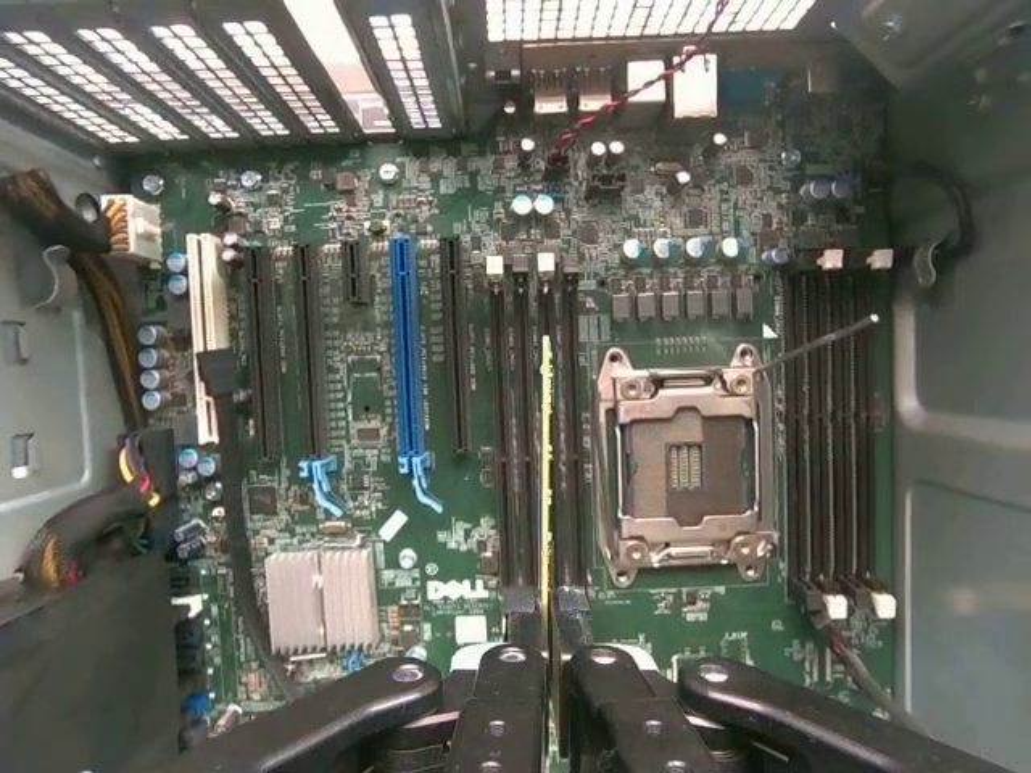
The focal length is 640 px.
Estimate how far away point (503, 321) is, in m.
0.266
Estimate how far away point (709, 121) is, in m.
0.245
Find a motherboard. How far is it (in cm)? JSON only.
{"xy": [372, 405], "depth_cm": 27.3}
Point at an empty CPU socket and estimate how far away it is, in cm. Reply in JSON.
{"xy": [680, 459], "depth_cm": 27.2}
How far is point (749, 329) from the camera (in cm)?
27.1
